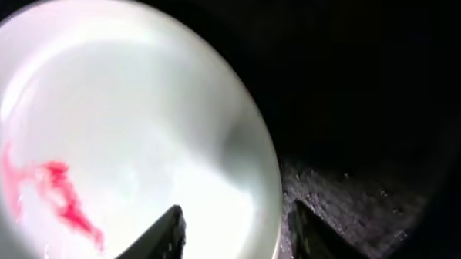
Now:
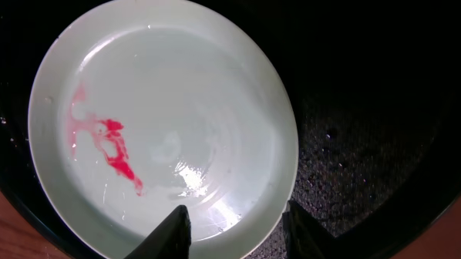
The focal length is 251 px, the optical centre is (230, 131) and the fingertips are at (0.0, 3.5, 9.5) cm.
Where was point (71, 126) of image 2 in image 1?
[9, 179]
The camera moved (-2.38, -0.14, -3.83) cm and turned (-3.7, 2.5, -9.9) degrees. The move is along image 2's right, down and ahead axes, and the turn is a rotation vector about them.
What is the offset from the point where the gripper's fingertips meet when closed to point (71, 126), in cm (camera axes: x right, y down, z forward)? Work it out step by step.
In image 1: (9, 179)
Lens distortion: small
Corrected for the turn = (9, 179) rotated by (3.7, -2.5, 9.9) degrees = (-14, 123)
Shift in x = -14 - 71 = -85 px
Pixels from centre = -14 - 230 = -244 px
Depth = (focal length * move right - pixels from centre * move ahead) / shift = (251 * (-2.38) - (-244) * (-3.83)) / (-85) = (-597.38 - 934.52) / (-85) = -1531.9 / (-85) = 18.0 cm
Right of the camera = (x - centre x) * depth / focal length = (71 - 230) * 18.0 / 251 = -11.4 cm
Down from the camera = (y - centre y) * depth / focal length = (126 - 131) * 18.0 / 251 = -0.4 cm
From the fingertips = (right, down, depth) - fingertips = (-11.4, -0.4, 18.0) - (0.0, 3.5, 9.5) = (-11.4, -3.9, 8.5) cm
Is that point where the fingertips would close? no
